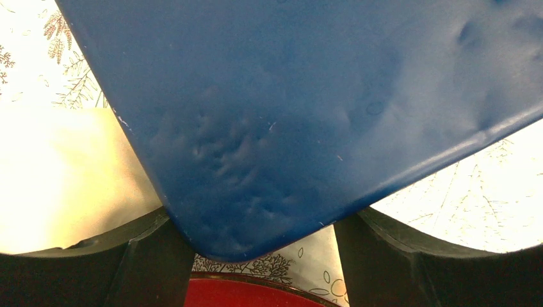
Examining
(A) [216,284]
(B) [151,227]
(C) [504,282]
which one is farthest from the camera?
(A) [216,284]

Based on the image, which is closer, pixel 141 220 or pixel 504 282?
pixel 504 282

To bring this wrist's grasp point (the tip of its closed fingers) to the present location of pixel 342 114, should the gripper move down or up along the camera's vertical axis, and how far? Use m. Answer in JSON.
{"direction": "up", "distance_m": 0.034}

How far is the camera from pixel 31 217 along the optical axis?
0.120 metres

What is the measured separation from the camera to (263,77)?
103 millimetres

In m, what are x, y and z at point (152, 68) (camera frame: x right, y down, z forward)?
(-0.047, -0.035, 0.107)

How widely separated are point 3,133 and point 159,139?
8.1 cm

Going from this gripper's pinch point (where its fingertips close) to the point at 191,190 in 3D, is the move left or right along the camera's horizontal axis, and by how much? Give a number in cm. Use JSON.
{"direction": "left", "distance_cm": 2.9}

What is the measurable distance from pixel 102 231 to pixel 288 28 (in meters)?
0.117

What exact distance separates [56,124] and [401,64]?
15.2 cm

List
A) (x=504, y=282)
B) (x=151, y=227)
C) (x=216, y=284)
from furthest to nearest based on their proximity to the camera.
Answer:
(x=216, y=284)
(x=151, y=227)
(x=504, y=282)

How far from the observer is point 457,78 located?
0.097 metres

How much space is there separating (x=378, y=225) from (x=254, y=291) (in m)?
0.083

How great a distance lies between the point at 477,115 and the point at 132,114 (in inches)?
5.01

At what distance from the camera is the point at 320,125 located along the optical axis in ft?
0.332

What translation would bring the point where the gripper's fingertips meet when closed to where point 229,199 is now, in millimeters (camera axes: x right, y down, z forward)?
(-14, -3, -47)

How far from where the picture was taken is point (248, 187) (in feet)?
0.335

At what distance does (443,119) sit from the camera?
97 millimetres

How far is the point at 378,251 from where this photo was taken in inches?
3.32

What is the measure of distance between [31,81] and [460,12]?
0.224 metres

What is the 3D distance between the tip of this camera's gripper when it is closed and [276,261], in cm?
4.0

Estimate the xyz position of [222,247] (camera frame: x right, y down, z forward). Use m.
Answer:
(-0.019, 0.034, 0.102)

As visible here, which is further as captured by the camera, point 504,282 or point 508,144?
point 508,144

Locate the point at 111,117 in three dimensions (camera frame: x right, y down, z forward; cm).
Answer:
(-8.2, -2.0, 13.9)

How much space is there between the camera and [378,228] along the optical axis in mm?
88

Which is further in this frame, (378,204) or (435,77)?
(378,204)

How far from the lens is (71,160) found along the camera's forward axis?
0.121m
